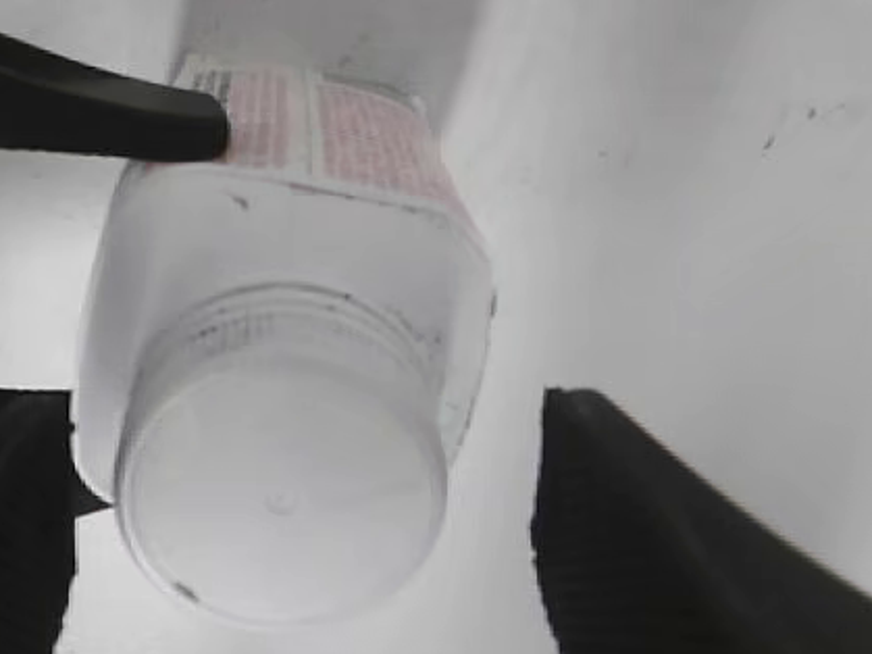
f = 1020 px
Lateral offset, tool tip to the cap at [284, 502]? left by 0.3cm
